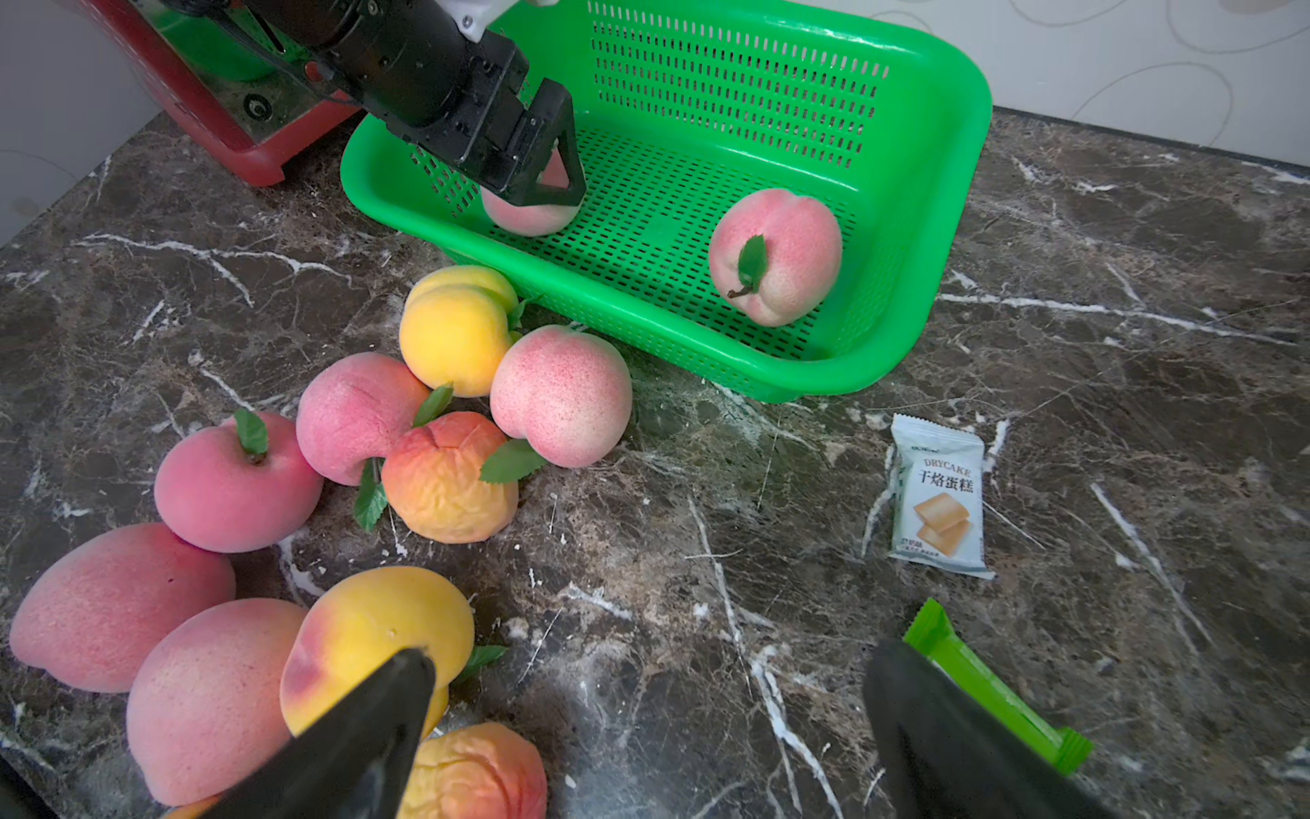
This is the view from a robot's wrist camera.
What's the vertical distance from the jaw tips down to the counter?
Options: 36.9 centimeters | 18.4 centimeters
18.4 centimeters
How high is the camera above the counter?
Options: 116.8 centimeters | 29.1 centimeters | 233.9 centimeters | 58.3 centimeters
29.1 centimeters
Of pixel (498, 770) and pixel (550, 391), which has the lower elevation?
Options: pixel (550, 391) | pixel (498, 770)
pixel (498, 770)
